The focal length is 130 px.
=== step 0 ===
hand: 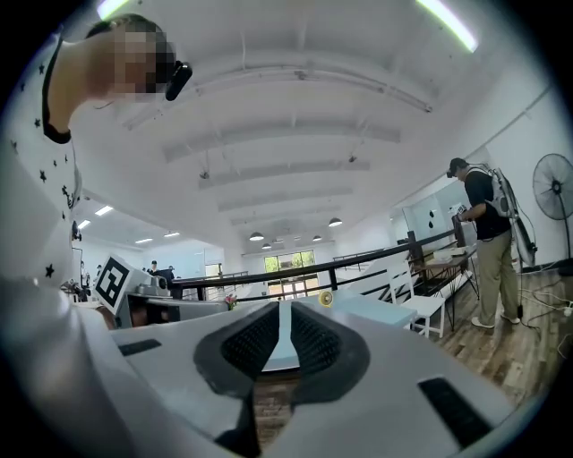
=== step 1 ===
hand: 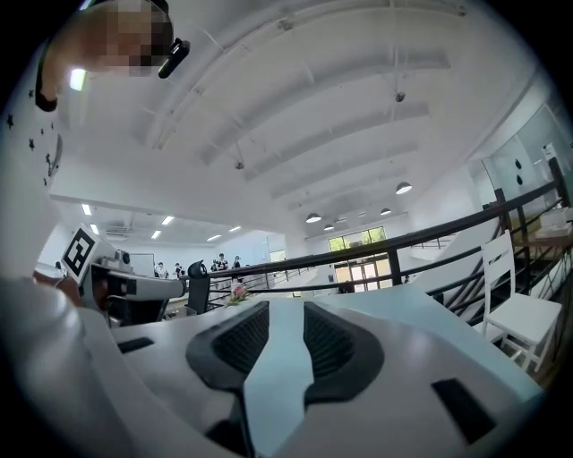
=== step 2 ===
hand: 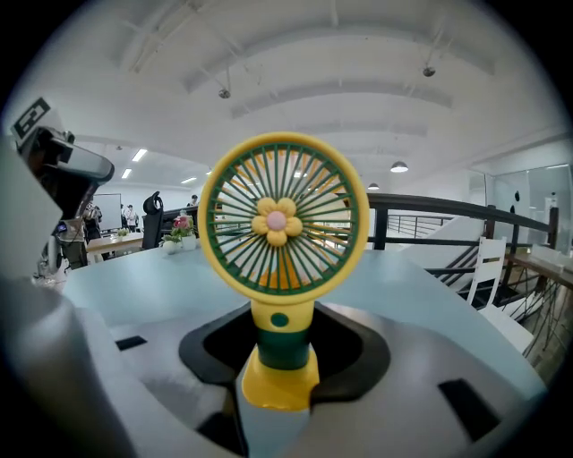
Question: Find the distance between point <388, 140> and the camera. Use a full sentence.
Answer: The picture puts point <388, 140> at a depth of 3.40m.

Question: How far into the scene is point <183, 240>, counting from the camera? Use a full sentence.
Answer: The picture puts point <183, 240> at a depth of 0.54m.

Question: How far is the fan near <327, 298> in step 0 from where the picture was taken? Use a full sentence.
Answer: The z-distance from the camera to the fan near <327, 298> in step 0 is 0.63m.

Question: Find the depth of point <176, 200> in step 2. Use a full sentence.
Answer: Point <176, 200> in step 2 has a depth from the camera of 5.73m.

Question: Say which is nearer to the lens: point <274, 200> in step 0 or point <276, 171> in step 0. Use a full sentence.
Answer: Measured from the camera, the closer of point <274, 200> in step 0 and point <276, 171> in step 0 is point <276, 171> in step 0.

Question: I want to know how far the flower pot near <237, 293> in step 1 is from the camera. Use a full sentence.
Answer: The range from the camera to the flower pot near <237, 293> in step 1 is 0.73m.

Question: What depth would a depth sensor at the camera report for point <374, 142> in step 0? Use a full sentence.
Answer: The estimated depth of point <374, 142> in step 0 from the camera is 2.90m.

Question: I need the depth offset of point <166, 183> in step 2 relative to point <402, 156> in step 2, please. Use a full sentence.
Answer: Point <166, 183> in step 2 is farther from the camera than point <402, 156> in step 2 by 1.10m.

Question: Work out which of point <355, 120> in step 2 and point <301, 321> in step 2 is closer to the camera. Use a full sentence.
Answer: Of point <355, 120> in step 2 and point <301, 321> in step 2, the lower depth value goes to point <301, 321> in step 2.

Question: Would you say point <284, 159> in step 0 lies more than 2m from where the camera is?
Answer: Yes

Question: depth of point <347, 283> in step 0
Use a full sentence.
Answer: In camera coordinates, point <347, 283> in step 0 has a depth of 1.32m.

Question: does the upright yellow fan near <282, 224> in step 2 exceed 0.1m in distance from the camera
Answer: No

